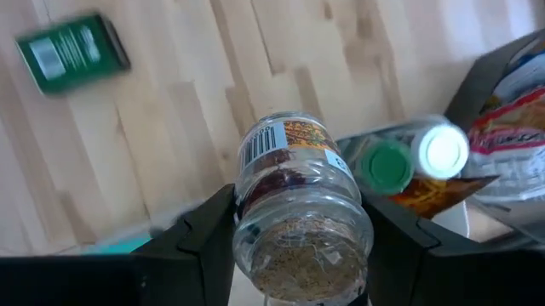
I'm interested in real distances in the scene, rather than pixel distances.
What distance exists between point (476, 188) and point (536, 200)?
0.091 m

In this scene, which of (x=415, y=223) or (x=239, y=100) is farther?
(x=239, y=100)

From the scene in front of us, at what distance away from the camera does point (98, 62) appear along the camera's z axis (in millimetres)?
269

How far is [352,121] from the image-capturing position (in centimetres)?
33.0

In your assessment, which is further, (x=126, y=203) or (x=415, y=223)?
(x=126, y=203)

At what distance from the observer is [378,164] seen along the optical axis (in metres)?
0.220

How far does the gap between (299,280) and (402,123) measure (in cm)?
24.0

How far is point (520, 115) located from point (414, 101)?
0.101 metres

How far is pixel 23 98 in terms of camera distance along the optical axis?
0.291 metres

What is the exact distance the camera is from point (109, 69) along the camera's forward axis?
0.271m

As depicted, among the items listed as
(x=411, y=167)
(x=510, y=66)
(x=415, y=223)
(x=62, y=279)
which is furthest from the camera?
(x=510, y=66)

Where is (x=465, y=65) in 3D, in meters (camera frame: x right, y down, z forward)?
(0.241, -0.108, 0.340)

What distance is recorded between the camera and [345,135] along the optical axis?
1.085 feet

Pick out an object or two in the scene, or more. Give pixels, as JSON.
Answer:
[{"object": "clear spice jar", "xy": [297, 212]}]

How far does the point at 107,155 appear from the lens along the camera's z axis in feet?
0.999

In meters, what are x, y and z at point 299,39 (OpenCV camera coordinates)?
(0.032, -0.129, 0.317)

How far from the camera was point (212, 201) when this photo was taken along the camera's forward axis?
8.8 cm

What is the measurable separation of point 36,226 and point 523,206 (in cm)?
52.2
